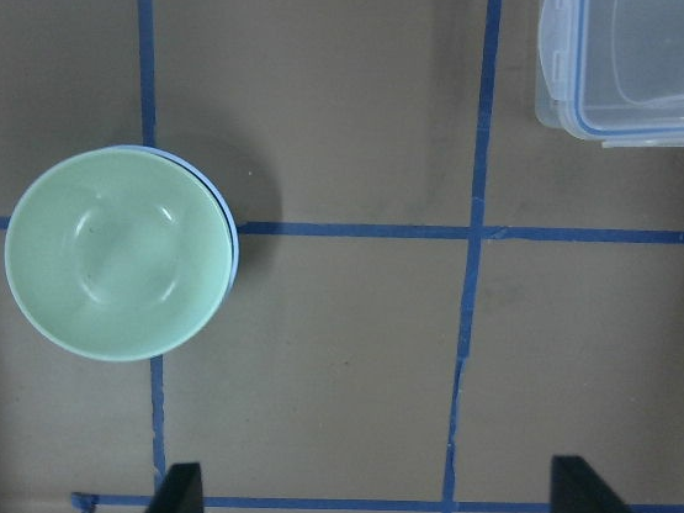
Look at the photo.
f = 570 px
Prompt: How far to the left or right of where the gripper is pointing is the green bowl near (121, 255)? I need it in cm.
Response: left: 16.8 cm

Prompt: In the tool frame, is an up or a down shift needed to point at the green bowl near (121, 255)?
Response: up

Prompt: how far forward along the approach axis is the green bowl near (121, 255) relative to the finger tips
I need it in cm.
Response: 27.0 cm

